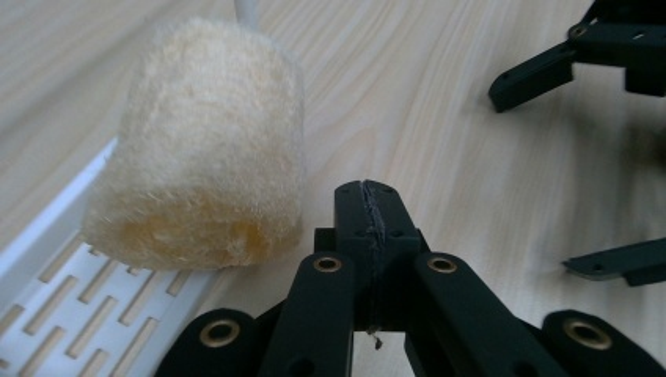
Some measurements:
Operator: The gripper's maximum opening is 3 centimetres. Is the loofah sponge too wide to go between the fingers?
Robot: yes
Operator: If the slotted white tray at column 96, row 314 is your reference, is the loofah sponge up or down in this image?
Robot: up
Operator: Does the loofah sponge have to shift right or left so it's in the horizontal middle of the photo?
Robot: right
